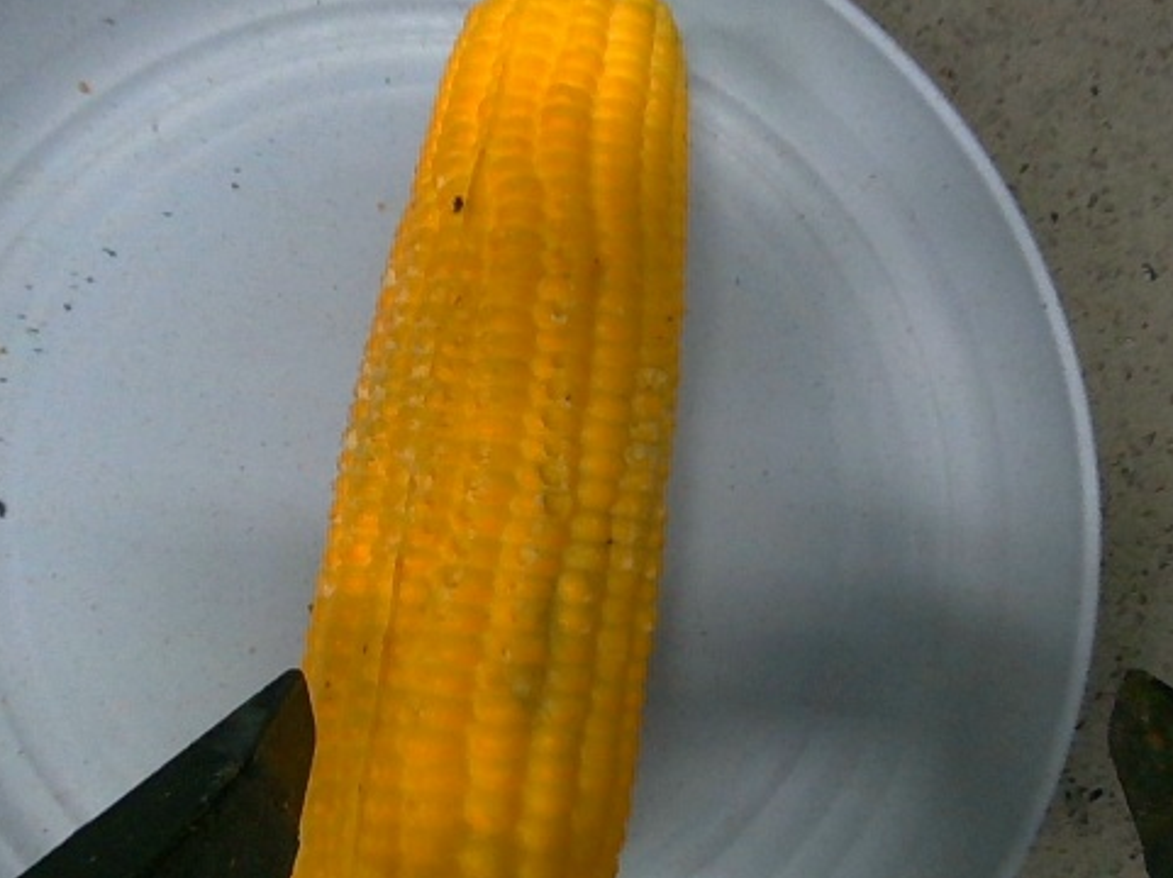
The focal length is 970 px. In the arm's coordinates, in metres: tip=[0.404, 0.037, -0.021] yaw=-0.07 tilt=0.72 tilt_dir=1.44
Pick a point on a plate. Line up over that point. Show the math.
Plate: pixel (125, 147)
Going straight down, the gripper lands at: (650, 688)
Error right in the picture ≈ -0.092 m
Error up in the picture ≈ 0.092 m
Picture right, in the arm's axes = (cos(yaw), sin(yaw)) = (cos(-0.07), sin(-0.07)) = (0.998, -0.070)
Picture up, in the arm's axes = (-sin(yaw), cos(yaw)) = (0.070, 0.998)
Move = error right * picture right + error up * picture up = -0.092 * (0.998, -0.070) + 0.092 * (0.070, 0.998) = (-0.085, 0.098) m
New position = tip + move = (0.404, 0.037) + (-0.085, 0.098) = (0.319, 0.135) m
Distance to move = sqrt((-0.085)^2 + 0.098^2) = 0.130 m
Lined up already (within 0.02 m)? 0.130 >= 0.02, so no
